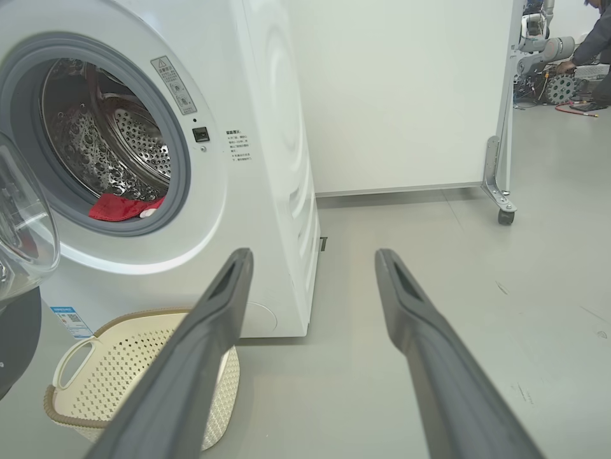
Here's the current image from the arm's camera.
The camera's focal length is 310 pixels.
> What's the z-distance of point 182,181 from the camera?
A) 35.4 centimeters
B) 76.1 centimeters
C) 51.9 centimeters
C
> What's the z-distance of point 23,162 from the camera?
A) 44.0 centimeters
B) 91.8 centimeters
A
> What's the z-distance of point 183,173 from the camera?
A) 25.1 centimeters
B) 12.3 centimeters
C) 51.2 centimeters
C
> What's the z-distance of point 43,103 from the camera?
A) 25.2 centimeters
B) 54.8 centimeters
B
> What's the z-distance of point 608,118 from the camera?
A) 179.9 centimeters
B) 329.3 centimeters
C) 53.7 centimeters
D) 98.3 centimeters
A
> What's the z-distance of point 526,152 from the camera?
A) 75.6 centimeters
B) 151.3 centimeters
B
